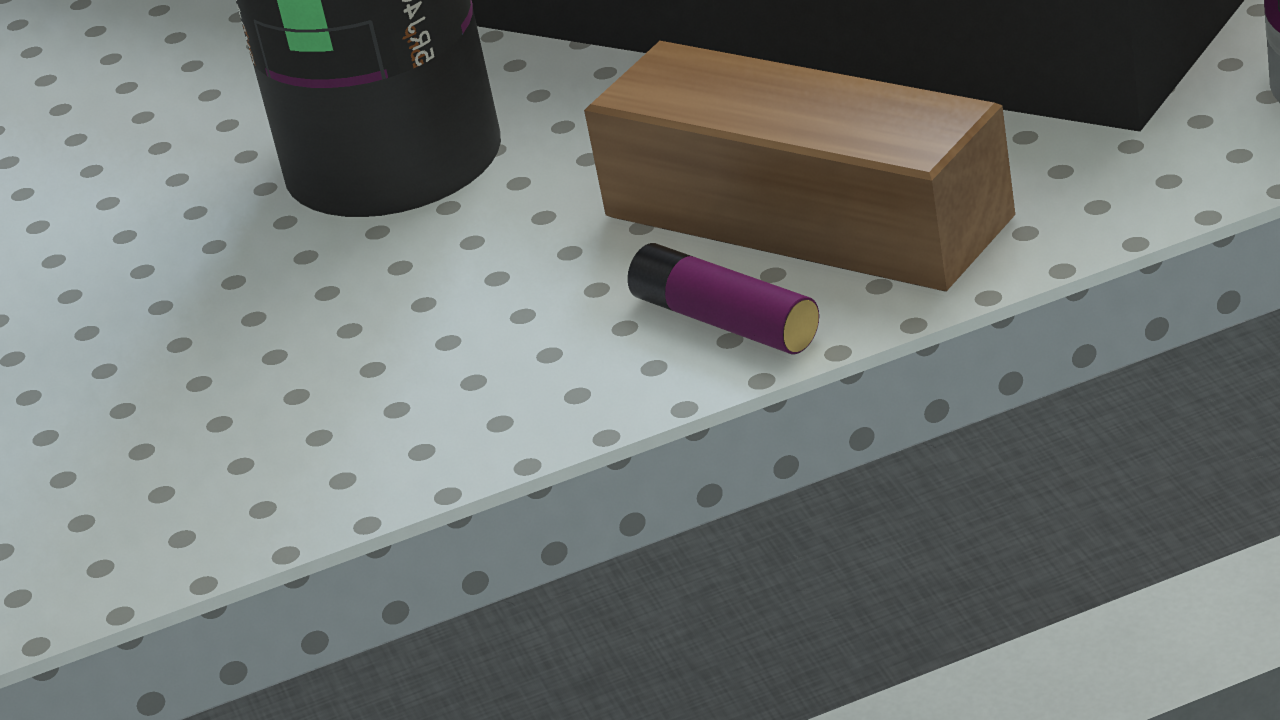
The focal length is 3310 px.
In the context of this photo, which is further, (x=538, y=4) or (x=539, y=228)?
(x=538, y=4)

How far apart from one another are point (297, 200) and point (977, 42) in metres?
0.19

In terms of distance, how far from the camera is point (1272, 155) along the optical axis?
2.706ft

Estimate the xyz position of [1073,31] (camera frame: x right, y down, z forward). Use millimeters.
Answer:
(110, -83, 837)

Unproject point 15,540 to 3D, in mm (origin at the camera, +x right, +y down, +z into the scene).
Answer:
(-147, 43, 780)

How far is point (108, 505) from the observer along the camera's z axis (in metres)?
0.79

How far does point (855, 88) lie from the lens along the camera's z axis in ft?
2.68

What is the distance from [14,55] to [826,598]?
1.04 metres

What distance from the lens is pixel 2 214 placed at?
90.5 centimetres

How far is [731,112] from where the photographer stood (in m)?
0.82

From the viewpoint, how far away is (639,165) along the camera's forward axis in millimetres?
833

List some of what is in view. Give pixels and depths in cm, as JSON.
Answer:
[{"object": "block", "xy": [803, 163], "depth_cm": 80.0}]

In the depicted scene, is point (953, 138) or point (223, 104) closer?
point (953, 138)

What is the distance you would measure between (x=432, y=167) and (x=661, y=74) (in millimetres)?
70

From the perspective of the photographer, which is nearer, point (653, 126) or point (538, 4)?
point (653, 126)

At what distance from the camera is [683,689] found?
6.242 ft

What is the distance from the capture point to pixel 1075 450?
202.4 centimetres

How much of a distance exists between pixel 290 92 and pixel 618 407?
0.454 ft
